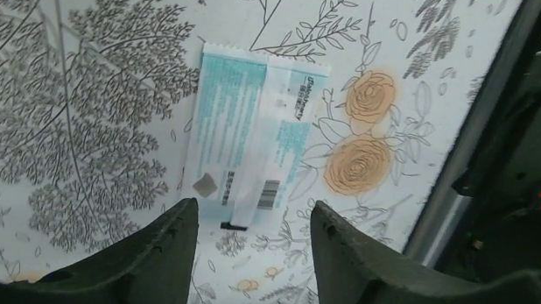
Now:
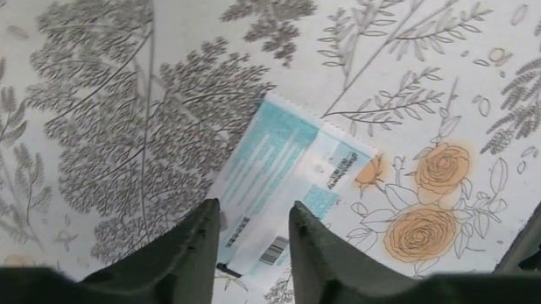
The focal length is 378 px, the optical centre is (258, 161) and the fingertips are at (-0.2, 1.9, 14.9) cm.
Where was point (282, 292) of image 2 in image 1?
[234, 240]
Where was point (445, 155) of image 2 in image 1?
[370, 83]
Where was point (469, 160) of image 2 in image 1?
[394, 86]
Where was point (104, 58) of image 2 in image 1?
[4, 8]
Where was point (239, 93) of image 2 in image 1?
[157, 36]
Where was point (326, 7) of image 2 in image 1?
out of view
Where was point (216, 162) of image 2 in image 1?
[146, 113]
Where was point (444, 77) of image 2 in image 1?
[360, 3]
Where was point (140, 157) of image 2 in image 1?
[64, 115]
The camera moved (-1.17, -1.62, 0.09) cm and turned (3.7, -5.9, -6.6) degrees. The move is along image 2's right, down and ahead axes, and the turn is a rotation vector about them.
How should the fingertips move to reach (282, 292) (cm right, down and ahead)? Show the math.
In image 1: (234, 240)
Lens distortion: small
Corrected for the turn = (234, 240) rotated by (-3.7, 5.9, 6.6) degrees = (262, 265)
Disparity in y = 265 - 292 = -27 px
Pixels from centre = 265 - 161 = 104 px
Depth = (focal length * move down - pixels from centre * move ahead) / disparity = (378 * (-1.62) - 104 * 0.09) / (-27) = (-612.36 - 9.36) / (-27) = -621.72 / (-27) = 23.0 cm
Right of the camera = (x - centre x) * depth / focal length = (282 - 258) * 23.0 / 378 = 1.5 cm
Down from the camera = (y - centre y) * depth / focal length = (292 - 161) * 23.0 / 378 = 8.0 cm
Offset = (right, down, depth) - fingertips = (1.5, 8.0, 23.0) - (-0.2, 1.9, 14.9) = (1.7, 6.1, 8.1) cm
Would the fingertips close on that exact spot? no
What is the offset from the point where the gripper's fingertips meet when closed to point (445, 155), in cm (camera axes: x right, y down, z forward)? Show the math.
In image 1: (370, 83)
Lens distortion: small
Corrected for the turn = (370, 83) rotated by (-3.7, 5.9, 6.6) degrees = (420, 122)
Disparity in y = 122 - 155 = -33 px
Pixels from centre = 122 - 161 = -39 px
Depth = (focal length * move down - pixels from centre * move ahead) / disparity = (378 * (-1.62) - (-39) * 0.09) / (-33) = (-612.36 - (-3.51)) / (-33) = -608.85 / (-33) = 18.4 cm
Right of the camera = (x - centre x) * depth / focal length = (445 - 258) * 18.4 / 378 = 9.1 cm
Down from the camera = (y - centre y) * depth / focal length = (155 - 161) * 18.4 / 378 = -0.3 cm
Offset = (right, down, depth) - fingertips = (9.1, -0.3, 18.4) - (-0.2, 1.9, 14.9) = (9.3, -2.2, 3.5) cm
Would the fingertips close on that exact spot? no
